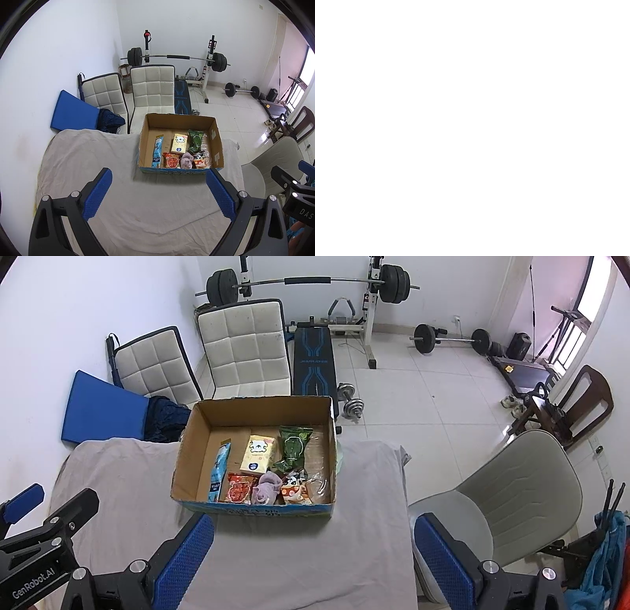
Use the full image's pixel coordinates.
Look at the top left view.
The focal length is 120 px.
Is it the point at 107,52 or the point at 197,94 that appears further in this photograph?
the point at 197,94

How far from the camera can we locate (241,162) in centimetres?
121.3

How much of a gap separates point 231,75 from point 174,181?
2357 mm

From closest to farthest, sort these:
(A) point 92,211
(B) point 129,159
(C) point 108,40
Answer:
(A) point 92,211
(B) point 129,159
(C) point 108,40

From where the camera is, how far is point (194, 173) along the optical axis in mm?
479

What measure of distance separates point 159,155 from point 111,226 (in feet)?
1.25

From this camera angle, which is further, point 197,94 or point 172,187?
point 197,94

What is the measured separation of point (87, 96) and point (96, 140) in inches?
23.21

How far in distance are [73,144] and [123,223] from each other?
19.69 inches

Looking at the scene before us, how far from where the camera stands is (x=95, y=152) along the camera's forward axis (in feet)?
1.83

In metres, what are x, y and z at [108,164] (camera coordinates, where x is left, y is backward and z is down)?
(0.239, -0.523, 0.143)

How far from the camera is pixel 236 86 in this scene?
6.530 feet

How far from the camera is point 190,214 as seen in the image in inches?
15.53

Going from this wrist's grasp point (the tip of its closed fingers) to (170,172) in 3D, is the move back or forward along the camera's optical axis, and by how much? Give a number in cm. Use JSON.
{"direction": "forward", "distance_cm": 33.7}

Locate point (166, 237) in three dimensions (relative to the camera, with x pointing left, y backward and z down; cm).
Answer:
(-2.6, -33.9, 39.7)

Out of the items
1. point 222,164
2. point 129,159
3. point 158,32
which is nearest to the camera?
point 222,164

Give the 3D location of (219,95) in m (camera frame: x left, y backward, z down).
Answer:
(-1.115, -1.959, -0.706)

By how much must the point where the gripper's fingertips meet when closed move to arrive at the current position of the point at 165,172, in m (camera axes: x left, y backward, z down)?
(-0.023, -0.343, 0.123)

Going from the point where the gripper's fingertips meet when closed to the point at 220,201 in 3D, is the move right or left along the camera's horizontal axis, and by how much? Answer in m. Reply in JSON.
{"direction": "right", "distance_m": 0.051}

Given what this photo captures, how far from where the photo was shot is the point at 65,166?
1.612ft

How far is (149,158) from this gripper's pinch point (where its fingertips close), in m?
0.42

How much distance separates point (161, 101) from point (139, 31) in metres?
1.36

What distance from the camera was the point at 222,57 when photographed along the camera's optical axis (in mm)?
1305

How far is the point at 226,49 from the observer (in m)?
1.44

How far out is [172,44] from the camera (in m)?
1.53

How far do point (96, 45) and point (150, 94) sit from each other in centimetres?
87.6

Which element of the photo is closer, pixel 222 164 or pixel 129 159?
pixel 222 164
